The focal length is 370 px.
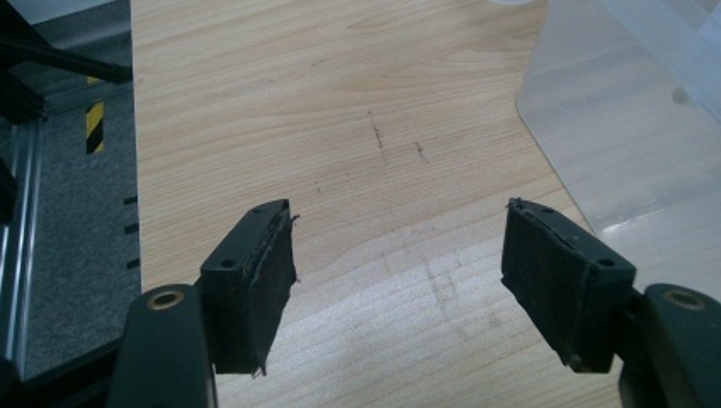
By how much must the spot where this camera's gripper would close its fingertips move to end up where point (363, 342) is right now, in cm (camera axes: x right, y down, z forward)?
(-0.9, 5.9, 6.2)

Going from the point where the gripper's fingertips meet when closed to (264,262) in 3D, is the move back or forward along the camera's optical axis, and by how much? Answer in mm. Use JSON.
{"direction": "back", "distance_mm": 34}

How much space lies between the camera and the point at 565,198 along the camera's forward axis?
197 millimetres

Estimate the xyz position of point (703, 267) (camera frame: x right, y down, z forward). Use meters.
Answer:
(0.128, 0.024, 0.138)

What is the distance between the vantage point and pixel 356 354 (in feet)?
0.57

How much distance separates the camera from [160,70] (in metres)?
0.27

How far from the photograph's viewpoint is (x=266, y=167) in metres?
0.22

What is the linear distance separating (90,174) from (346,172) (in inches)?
40.95

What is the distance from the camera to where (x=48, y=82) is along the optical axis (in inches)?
44.76

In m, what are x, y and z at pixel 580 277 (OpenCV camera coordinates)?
(0.043, 0.015, 0.071)

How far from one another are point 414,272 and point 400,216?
0.104 ft

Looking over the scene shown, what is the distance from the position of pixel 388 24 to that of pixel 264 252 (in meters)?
0.24

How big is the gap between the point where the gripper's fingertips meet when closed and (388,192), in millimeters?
96

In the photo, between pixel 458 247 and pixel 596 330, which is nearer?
pixel 596 330

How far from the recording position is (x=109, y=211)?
92.0 centimetres

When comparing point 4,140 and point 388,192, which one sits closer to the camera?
point 388,192

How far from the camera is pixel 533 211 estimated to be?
0.304 ft

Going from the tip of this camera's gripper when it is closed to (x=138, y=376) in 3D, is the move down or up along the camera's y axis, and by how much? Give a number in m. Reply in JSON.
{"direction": "down", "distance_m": 0.016}

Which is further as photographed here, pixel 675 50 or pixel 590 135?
pixel 590 135

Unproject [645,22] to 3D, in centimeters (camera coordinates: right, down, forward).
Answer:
(9.4, -6.0, 12.1)

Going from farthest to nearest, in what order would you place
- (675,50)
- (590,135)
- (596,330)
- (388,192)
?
(388,192)
(590,135)
(675,50)
(596,330)

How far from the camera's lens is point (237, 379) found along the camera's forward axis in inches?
6.80

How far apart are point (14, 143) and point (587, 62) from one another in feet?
4.60

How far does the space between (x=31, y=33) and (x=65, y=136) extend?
277mm

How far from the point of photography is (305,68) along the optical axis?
0.840 ft

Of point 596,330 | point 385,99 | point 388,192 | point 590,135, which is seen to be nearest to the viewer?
point 596,330

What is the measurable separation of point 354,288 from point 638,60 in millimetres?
151
